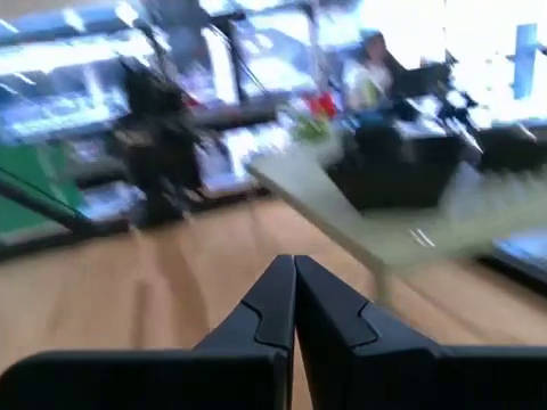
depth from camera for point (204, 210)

32.6 inches

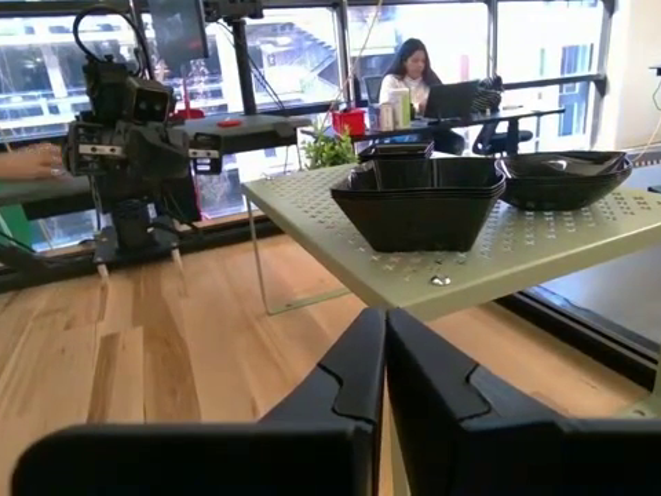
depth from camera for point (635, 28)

137.5 inches

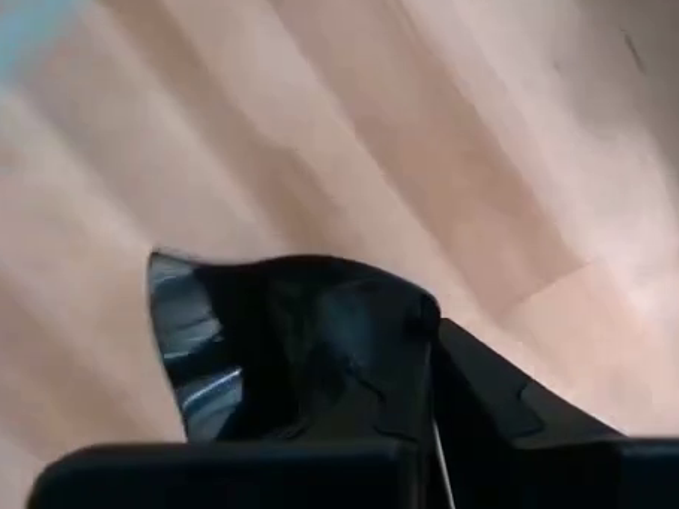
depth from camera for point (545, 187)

5.8 inches

